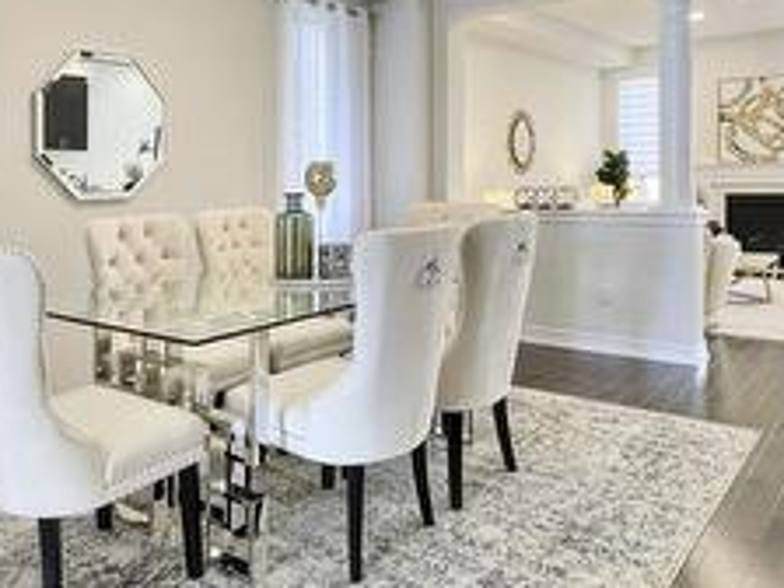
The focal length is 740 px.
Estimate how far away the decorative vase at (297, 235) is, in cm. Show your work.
Edges: (294, 190), (296, 280)
True span ≈ 38.1 cm
Apparent span = √((296 - 294)² + (280 - 190)²) = 90 px
Distance = focal length · true span / apparent span = 740 · 38.1 / 90 = 313.3 cm
